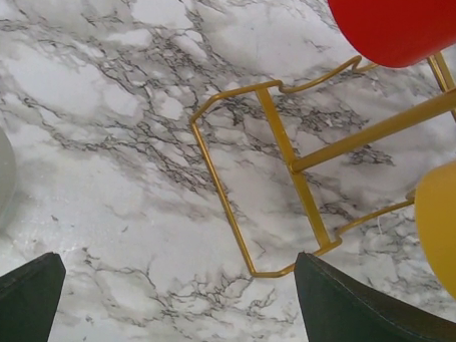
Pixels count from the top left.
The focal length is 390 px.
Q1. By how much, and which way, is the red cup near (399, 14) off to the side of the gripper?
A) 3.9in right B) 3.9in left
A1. A

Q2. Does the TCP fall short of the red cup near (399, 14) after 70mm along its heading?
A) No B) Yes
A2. B

